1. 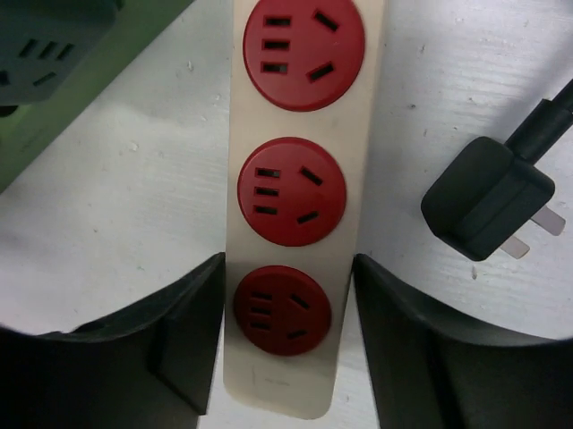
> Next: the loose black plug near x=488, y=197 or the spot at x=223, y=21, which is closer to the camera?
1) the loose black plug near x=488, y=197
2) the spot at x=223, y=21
1
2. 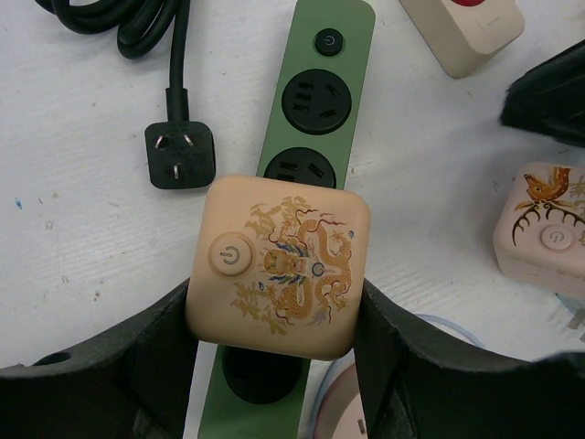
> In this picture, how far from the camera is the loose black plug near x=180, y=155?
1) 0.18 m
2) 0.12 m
1
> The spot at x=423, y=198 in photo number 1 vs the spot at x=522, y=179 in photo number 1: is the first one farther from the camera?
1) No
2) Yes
2
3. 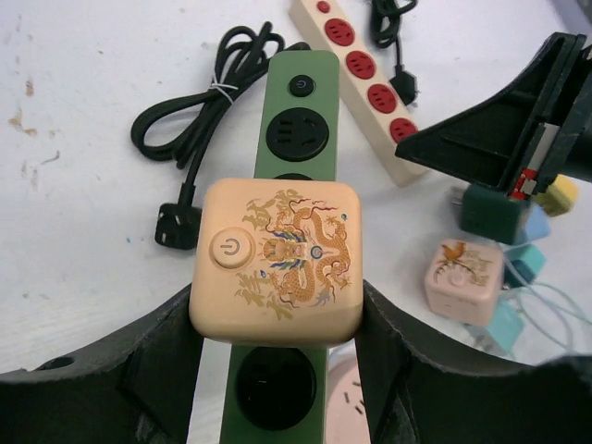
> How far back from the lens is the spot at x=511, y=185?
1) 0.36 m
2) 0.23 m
2
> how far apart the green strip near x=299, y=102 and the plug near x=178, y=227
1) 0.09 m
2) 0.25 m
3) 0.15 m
3
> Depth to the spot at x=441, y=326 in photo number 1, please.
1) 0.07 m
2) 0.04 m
1
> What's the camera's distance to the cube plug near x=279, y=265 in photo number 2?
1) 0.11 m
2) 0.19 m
1
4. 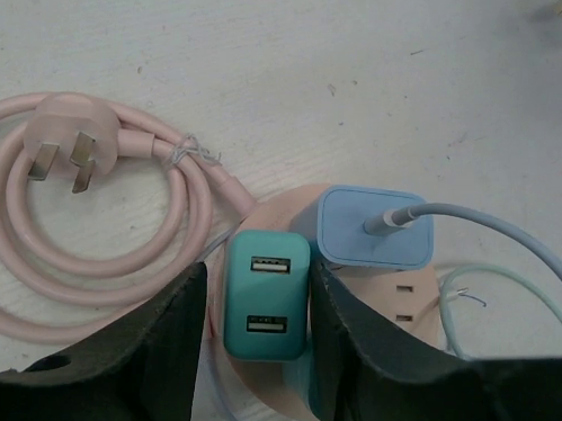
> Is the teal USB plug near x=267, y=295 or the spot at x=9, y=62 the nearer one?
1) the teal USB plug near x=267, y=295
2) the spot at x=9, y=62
1
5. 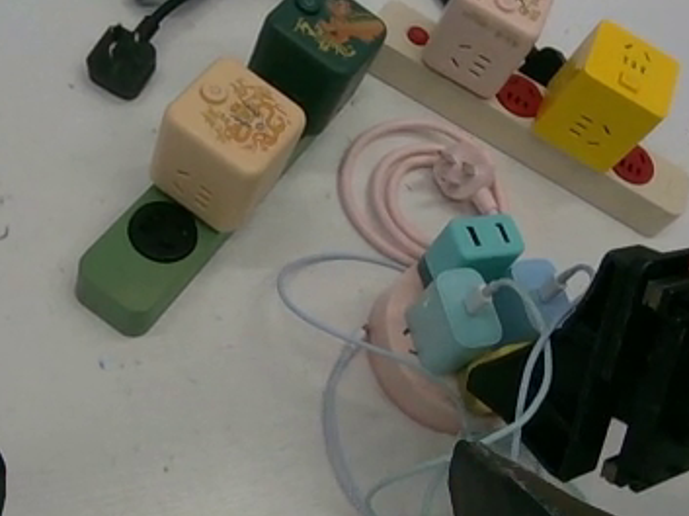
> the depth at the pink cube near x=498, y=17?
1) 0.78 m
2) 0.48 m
2
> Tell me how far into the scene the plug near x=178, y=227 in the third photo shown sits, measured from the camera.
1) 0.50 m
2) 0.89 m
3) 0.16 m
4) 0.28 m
4
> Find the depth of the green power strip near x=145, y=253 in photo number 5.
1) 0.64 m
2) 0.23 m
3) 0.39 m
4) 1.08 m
3
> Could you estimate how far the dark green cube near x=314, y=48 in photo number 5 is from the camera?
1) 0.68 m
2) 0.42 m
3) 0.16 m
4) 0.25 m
2
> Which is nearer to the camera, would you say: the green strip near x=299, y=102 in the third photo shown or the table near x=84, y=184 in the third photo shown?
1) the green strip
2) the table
1
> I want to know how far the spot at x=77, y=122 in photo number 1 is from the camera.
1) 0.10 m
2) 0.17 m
2
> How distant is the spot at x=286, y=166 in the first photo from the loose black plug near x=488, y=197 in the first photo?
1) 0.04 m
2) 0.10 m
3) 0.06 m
3
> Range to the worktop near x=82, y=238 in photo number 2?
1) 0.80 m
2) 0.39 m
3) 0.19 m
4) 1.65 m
3
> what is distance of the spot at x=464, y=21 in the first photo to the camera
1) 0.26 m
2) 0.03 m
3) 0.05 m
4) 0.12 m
4
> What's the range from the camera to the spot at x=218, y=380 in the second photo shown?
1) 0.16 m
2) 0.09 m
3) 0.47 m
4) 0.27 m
1
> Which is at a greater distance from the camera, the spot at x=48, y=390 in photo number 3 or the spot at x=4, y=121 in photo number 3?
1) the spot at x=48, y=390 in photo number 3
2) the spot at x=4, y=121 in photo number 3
2
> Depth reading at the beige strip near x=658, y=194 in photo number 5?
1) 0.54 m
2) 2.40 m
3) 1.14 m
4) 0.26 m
1
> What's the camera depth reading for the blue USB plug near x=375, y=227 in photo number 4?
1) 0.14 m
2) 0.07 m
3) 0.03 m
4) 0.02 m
1
